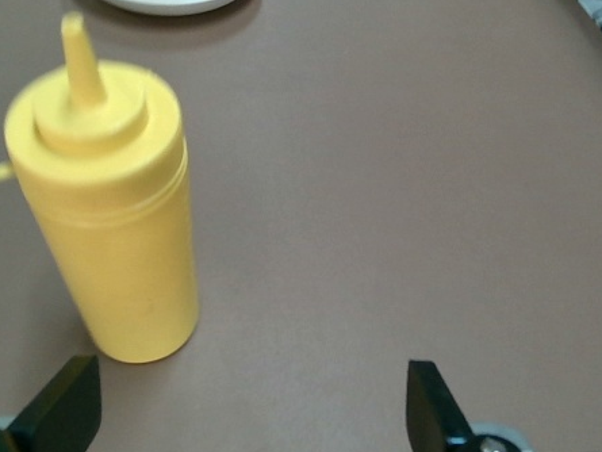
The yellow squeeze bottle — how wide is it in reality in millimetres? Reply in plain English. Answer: The real-world width of the yellow squeeze bottle is close to 58 millimetres.
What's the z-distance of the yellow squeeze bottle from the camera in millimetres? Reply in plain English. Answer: The camera depth at the yellow squeeze bottle is 168 millimetres.
